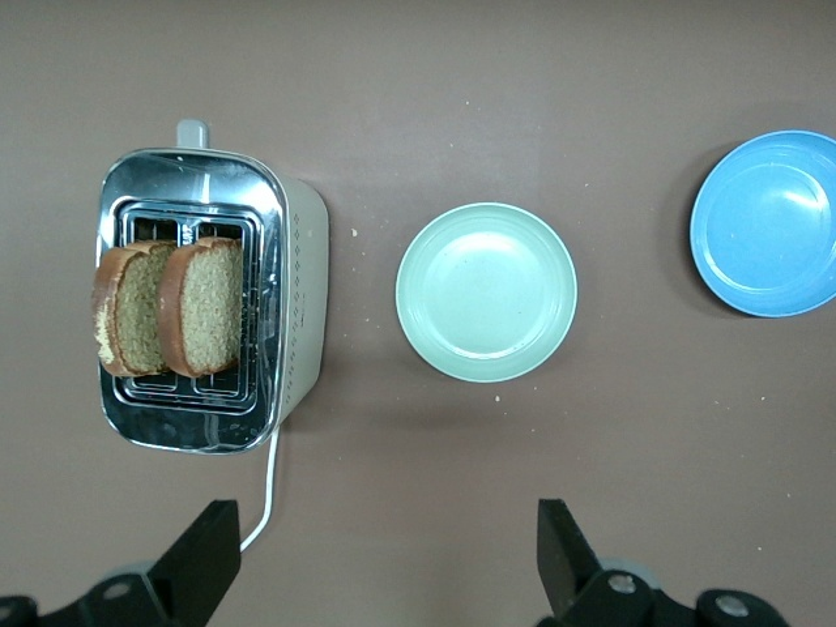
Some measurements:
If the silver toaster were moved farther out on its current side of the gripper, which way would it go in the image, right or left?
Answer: Left
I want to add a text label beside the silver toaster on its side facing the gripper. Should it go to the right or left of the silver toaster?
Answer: Right
